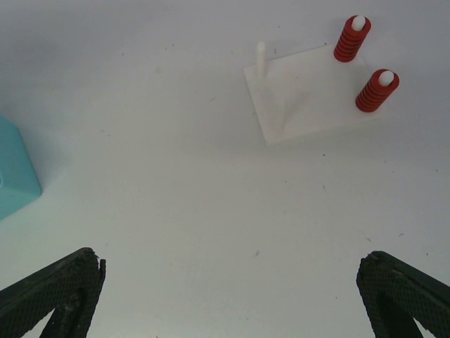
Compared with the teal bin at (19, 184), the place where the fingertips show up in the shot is lower.
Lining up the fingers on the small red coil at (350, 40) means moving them 15.4 centimeters to the right and 6.6 centimeters up.
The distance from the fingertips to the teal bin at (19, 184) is 35.0 centimeters.
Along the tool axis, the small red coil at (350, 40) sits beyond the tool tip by 30.3 centimeters.
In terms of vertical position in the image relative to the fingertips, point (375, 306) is further down.
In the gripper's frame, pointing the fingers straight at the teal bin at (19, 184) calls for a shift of 25.5 centimeters to the left and 9.3 centimeters down.
